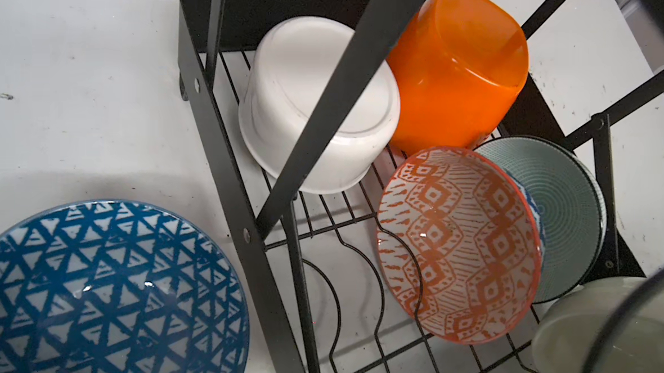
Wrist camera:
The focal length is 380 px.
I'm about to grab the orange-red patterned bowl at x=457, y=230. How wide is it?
109 mm.
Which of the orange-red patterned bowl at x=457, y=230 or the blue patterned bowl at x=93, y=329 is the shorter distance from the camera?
The blue patterned bowl.
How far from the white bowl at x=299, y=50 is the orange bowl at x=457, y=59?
106 mm.
